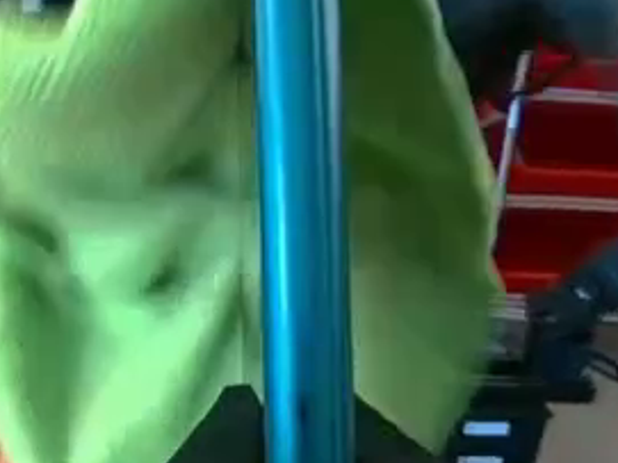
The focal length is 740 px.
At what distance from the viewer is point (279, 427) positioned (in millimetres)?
75

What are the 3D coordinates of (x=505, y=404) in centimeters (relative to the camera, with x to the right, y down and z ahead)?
(20.2, 18.2, 78.6)

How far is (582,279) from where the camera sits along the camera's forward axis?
779 millimetres

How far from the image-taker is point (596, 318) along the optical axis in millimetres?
781

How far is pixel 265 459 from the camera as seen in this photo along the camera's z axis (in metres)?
0.079

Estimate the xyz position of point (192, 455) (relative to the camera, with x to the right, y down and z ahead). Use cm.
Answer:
(-1.3, 2.5, 7.9)

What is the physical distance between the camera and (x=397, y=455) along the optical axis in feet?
0.267

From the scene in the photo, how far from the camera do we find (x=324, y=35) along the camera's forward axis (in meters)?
0.076

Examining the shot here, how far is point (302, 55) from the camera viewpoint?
2.94 inches

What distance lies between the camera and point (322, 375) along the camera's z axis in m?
0.074

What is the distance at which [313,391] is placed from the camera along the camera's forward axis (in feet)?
0.242
